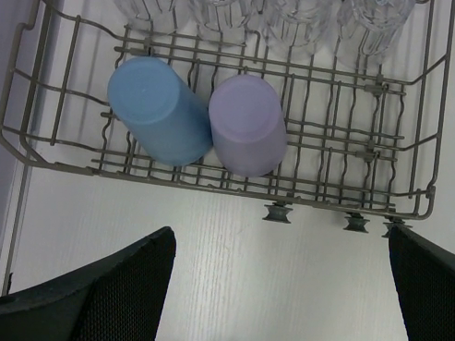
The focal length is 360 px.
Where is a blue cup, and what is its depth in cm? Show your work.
Pixel: (158, 107)
Endpoints: (133, 134), (188, 88)
Size in the image = sqrt((188 - 133)^2 + (134 - 88)^2) = 72 px
Real size ≈ 6.3 cm
Depth = focal length * real size / size in the image = 360 * 6.3 / 72 = 31.5 cm
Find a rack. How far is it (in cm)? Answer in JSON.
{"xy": [365, 131], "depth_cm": 44.8}
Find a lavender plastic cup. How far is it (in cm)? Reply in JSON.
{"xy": [244, 108], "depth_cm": 30.2}
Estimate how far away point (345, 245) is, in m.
0.439
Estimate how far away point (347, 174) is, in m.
0.443
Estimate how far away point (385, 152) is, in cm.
44.8
